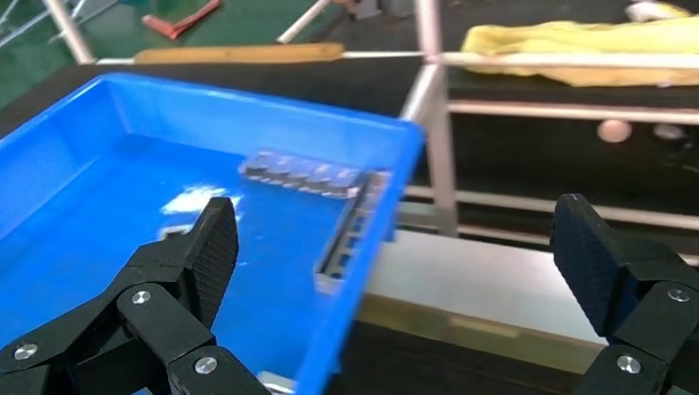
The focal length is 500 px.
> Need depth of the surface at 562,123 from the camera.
149 cm.
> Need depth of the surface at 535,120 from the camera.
152 cm.
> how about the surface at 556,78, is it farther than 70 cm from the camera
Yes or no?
Yes.
